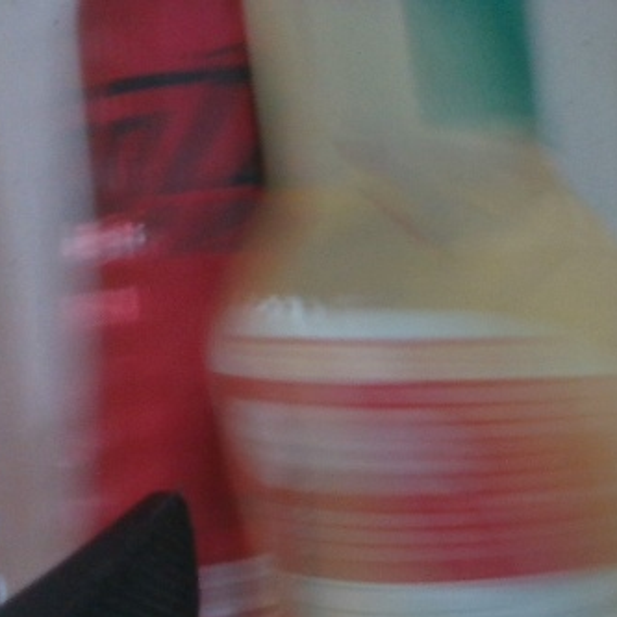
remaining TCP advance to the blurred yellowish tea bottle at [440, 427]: 4.9 centimetres
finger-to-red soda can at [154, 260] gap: 8.1 centimetres
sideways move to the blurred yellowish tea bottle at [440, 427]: left by 0.1 centimetres
